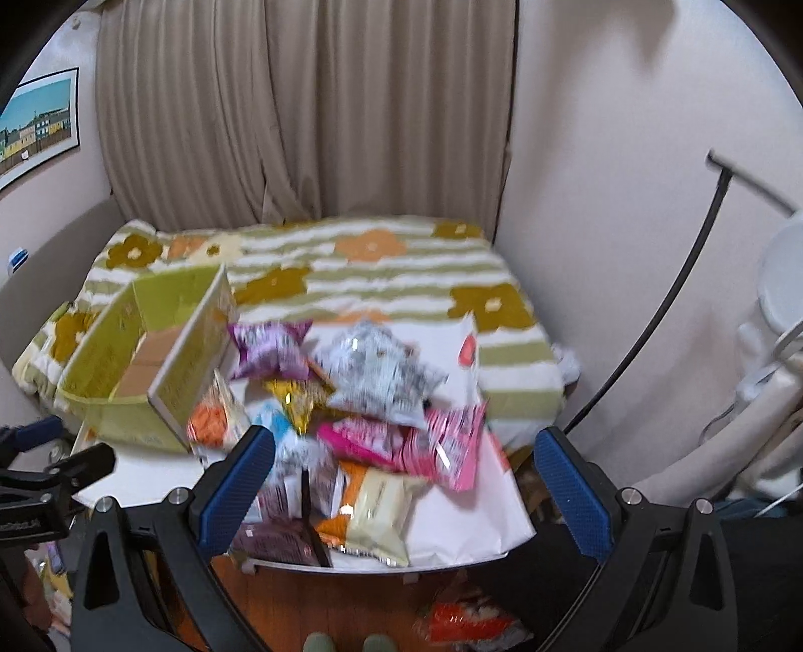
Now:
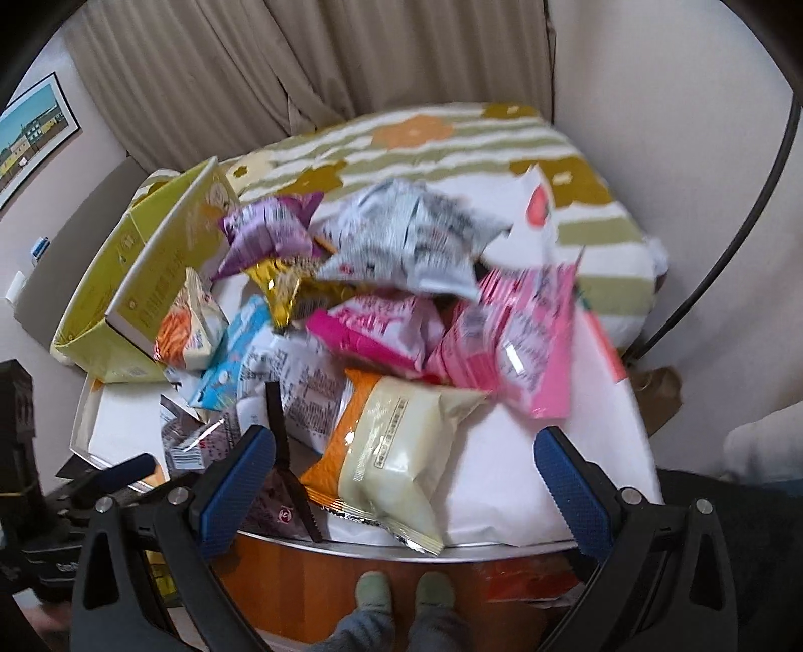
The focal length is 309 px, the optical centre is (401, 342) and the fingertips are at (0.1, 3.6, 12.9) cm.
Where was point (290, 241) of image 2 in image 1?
[293, 365]
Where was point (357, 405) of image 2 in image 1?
[355, 485]
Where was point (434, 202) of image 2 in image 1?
[404, 367]
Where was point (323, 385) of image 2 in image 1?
[327, 471]
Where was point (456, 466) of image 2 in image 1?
[411, 520]
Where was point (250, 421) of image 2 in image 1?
[293, 494]
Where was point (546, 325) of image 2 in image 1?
[464, 442]
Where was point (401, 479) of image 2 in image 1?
[385, 526]
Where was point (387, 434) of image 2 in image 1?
[375, 501]
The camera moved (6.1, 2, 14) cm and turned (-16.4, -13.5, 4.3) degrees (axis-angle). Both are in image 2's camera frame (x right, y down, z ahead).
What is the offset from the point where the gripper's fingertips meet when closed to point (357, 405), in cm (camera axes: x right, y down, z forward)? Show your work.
Same point in image 1: (355, 485)
Lens distortion: small
With the camera's turn undone = (355, 485) rotated by (16.4, 13.5, -4.3) degrees = (436, 387)
Shift in x = 436 − 357 = 79 px
Pixels from centre = 436 − 401 = 35 px
Depth = (focal length × move right − pixels from centre × move ahead) ÷ shift = (309 × 6.1 − 35 × 14) ÷ 79 = (1884.9 − 490) ÷ 79 = 1394.9 ÷ 79 = 17.7 cm
Right of the camera = (x − centre x) × depth ÷ focal length = (357 − 401) × 17.7 ÷ 309 = -2.5 cm
Down from the camera = (y − centre y) × depth ÷ focal length = (405 − 342) × 17.7 ÷ 309 = 3.6 cm
Offset = (right, down, depth) − fingertips = (-2.5, 3.6, 17.7) − (0.1, 3.6, 12.9) = (-2.6, 0.0, 4.8) cm
Between the fingers? no
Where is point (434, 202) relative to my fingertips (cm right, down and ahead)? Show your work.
Same point in image 1: (404, 367)
Lens distortion: too large to triangulate
Estimated depth ≈ 19.3 cm
Right of the camera ≈ 2.2 cm
Down from the camera ≈ -9.5 cm
Offset = (right, down, depth) − fingertips = (2.2, -9.5, 19.3) − (0.1, 3.6, 12.9) = (2.1, -13.1, 6.4) cm
Between the fingers? no
